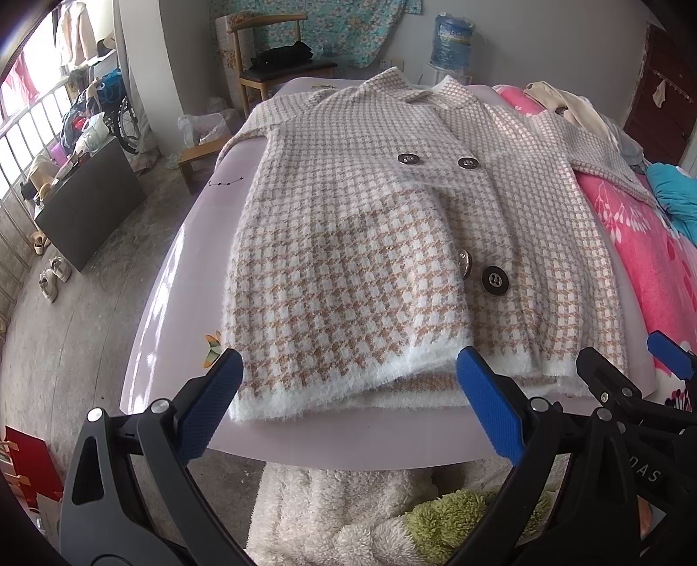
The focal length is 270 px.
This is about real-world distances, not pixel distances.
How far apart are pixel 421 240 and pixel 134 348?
283mm

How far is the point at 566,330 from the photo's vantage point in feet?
0.62

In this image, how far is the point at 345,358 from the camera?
0.18 m

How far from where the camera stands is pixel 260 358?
178 mm

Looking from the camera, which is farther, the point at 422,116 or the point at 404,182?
the point at 422,116

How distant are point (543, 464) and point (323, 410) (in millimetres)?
148

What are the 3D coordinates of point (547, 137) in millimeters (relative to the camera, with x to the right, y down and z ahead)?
(366, -261, 344)

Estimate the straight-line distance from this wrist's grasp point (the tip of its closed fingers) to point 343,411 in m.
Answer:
0.07

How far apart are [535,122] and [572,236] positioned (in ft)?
1.01

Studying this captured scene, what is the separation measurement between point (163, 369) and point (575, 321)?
0.38 m

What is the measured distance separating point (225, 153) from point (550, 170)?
513 millimetres

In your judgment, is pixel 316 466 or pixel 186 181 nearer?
pixel 316 466

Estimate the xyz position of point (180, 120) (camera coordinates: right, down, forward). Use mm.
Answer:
(-898, -831, 1015)

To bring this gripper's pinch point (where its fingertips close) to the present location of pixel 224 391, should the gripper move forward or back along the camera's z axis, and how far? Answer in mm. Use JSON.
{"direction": "back", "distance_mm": 44}

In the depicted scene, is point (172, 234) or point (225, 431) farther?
point (172, 234)

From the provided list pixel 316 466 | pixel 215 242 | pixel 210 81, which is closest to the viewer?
pixel 316 466

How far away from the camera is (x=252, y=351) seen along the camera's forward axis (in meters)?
0.18

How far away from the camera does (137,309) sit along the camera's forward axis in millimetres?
715

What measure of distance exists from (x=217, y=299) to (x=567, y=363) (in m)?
0.32

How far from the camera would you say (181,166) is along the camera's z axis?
0.91 m

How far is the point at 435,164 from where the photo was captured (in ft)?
0.96

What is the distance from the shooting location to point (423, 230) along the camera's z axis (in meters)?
0.21

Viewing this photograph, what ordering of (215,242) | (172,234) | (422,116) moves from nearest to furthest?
(215,242) → (422,116) → (172,234)

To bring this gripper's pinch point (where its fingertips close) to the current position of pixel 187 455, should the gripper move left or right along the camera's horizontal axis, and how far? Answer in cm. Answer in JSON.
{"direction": "left", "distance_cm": 4.7}

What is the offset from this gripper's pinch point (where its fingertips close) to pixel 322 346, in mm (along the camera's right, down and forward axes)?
(-19, 13, 52)

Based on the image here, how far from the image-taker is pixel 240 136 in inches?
14.21

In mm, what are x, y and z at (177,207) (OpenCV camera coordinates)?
(-769, -312, 985)
